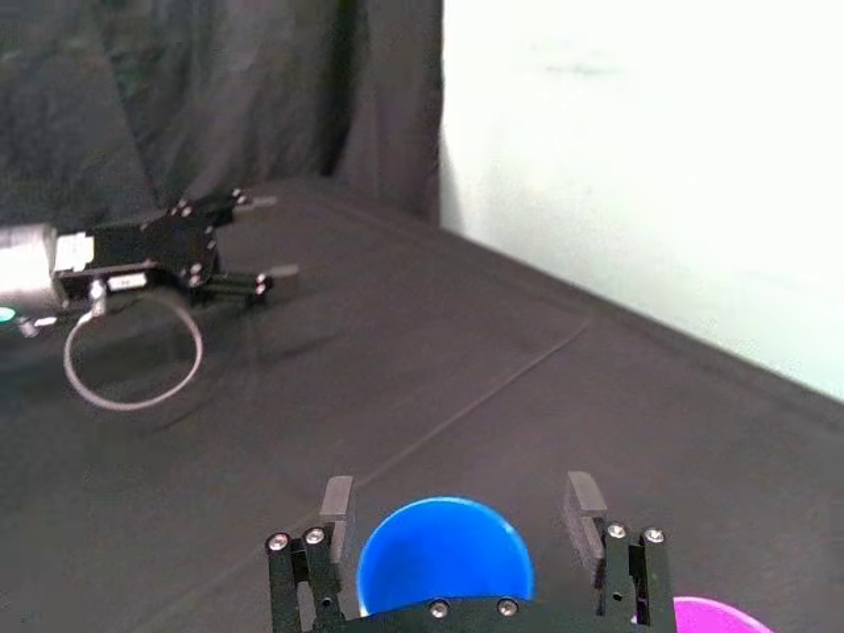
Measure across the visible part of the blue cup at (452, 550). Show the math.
Real size: about 6.2 cm
Edges: (360, 560), (523, 543)
Apparent size = sqrt((523 - 360)^2 + (560 - 543)^2) = 164 px
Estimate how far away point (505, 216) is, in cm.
94.7
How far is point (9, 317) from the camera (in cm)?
32.4
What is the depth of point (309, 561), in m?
0.146
